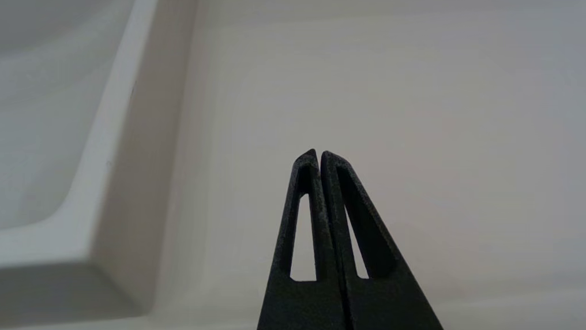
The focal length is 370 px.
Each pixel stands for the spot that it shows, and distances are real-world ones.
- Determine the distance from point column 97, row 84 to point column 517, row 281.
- 13.9 inches or so.
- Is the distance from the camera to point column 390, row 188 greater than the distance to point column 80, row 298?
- Yep.
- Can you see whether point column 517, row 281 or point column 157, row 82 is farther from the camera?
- point column 157, row 82
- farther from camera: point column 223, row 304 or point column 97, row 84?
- Looks like point column 97, row 84.
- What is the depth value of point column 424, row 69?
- Roughly 11.6 inches from the viewpoint.
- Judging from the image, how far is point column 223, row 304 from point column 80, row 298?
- Roughly 2.7 inches.
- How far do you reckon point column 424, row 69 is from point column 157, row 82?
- Best guess: 7.9 inches.
